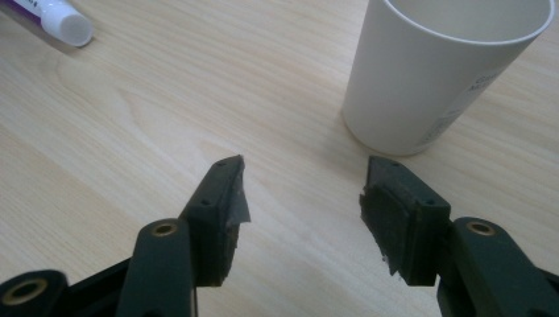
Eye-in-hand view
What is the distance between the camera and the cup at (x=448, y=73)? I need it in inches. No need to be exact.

5 in

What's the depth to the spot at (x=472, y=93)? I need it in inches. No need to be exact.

6 in

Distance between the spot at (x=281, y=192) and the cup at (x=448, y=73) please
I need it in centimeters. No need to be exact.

11 cm

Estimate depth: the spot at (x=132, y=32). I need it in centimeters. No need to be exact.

26 cm

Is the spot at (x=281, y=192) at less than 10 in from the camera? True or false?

True

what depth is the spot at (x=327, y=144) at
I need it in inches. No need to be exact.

8 in

